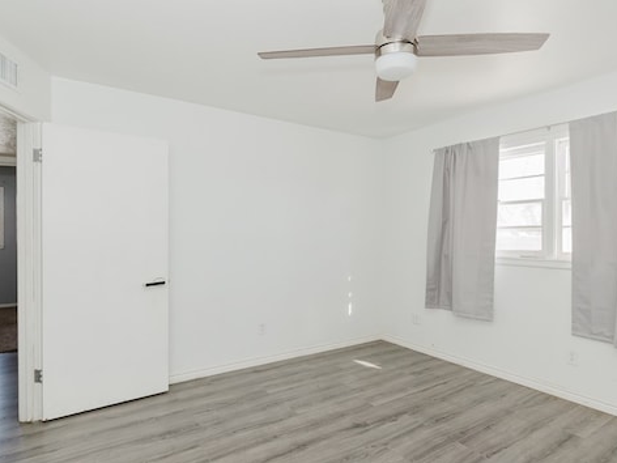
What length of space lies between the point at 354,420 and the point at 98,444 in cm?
172

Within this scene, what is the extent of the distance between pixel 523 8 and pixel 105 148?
2.94 meters

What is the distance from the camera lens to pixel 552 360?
314 centimetres

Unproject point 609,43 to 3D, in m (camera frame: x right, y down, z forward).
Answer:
(1.93, -1.20, 2.37)

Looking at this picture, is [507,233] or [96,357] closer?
[96,357]

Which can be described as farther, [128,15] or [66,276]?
[66,276]

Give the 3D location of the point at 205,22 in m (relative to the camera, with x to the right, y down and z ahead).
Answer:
(-0.60, -1.22, 2.16)

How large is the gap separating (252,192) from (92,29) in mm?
1926

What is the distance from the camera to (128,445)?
235cm

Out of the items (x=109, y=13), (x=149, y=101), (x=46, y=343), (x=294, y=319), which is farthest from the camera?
(x=294, y=319)

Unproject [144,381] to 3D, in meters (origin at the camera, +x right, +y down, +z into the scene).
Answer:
(-1.35, 1.24, 3.02)

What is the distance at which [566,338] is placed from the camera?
3055 millimetres

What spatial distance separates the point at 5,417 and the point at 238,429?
1744 millimetres

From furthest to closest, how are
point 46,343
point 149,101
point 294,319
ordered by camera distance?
1. point 294,319
2. point 149,101
3. point 46,343

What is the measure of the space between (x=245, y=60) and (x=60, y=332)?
2.39 metres

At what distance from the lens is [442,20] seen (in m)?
2.10

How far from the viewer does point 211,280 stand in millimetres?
3571

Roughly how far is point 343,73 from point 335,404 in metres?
2.58

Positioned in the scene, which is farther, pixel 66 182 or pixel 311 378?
pixel 311 378

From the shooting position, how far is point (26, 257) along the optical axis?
267cm

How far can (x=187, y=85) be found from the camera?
3062 millimetres

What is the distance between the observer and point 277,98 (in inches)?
132

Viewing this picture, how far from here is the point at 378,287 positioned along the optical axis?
15.7ft
